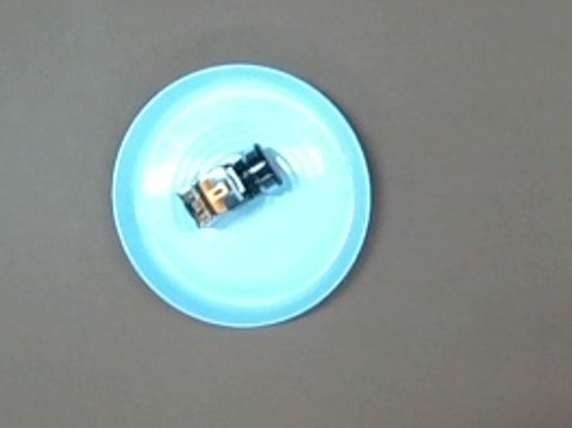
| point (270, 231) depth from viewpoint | 62.2 centimetres |
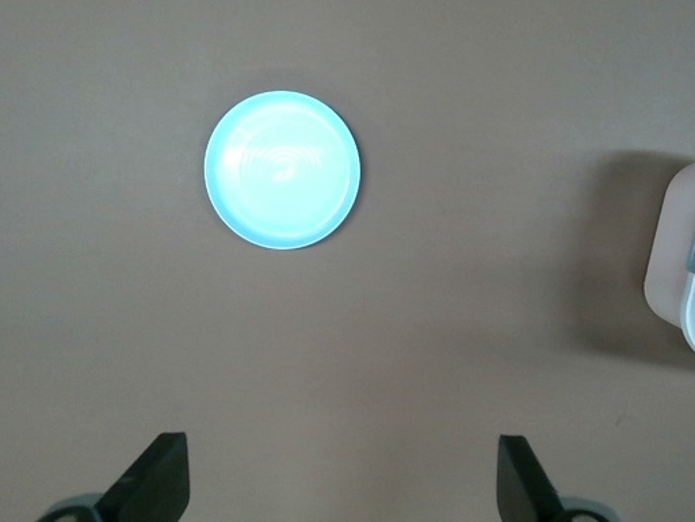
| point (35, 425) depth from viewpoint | 70.4 centimetres |
